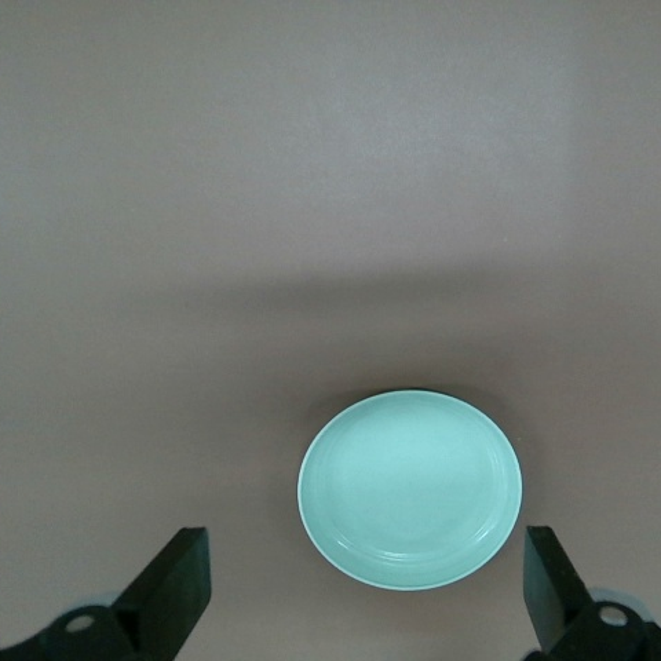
(1) how far do the fingers have to go forward to get to the green plate at (409, 490)
I need it in mm.
Solution: about 318 mm
(2) If you want to line up with the green plate at (409, 490), is it a left or a right move?
Solution: right
